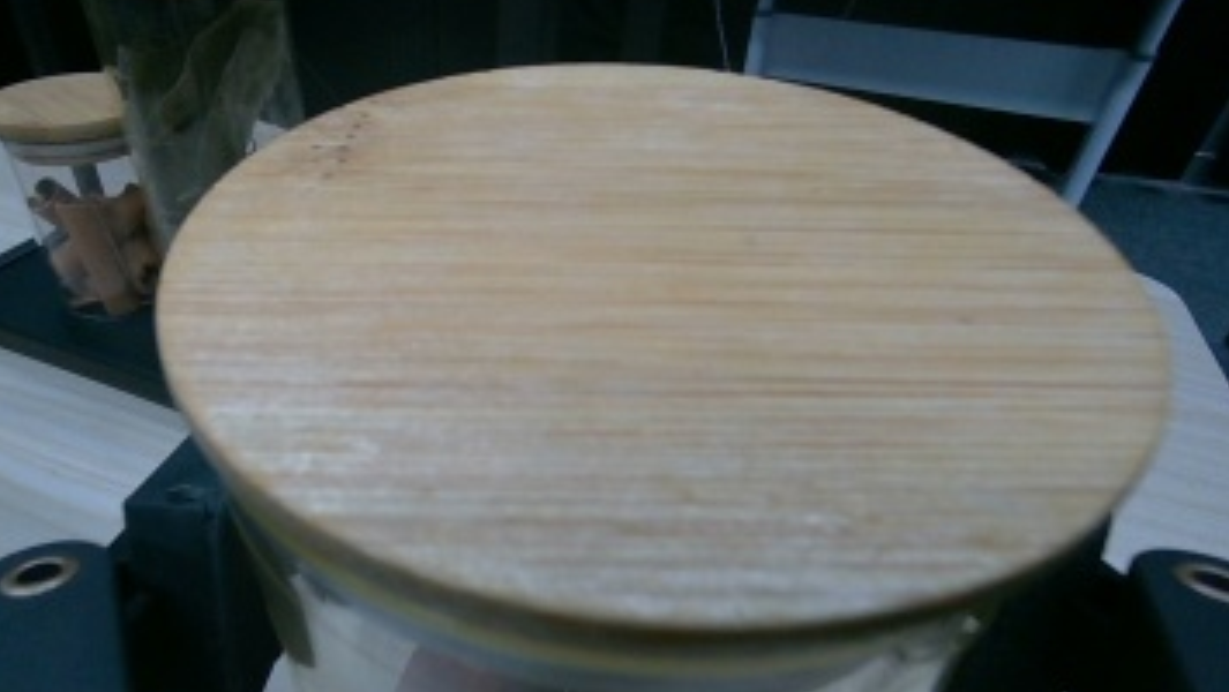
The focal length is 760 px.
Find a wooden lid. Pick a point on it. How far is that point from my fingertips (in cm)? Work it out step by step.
Where the fingertips would meet: at (567, 406), depth ≈ 11.2 cm
Wooden lid: at (662, 340), depth ≈ 6.2 cm
Ahead = object depth - fingertip depth = 6.2 - 11.2 = -5.0 cm
Right of the fingertips ≈ 0.4 cm
Down from the fingertips ≈ -0.8 cm
Distance = sqrt(ahead^2 + right^2 + down^2) = sqrt((-5.0)^2 + 0.4^2 + (-0.8)^2) = 5.1 cm
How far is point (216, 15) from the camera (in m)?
0.237
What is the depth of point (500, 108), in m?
0.093
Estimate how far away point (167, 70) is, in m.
0.243
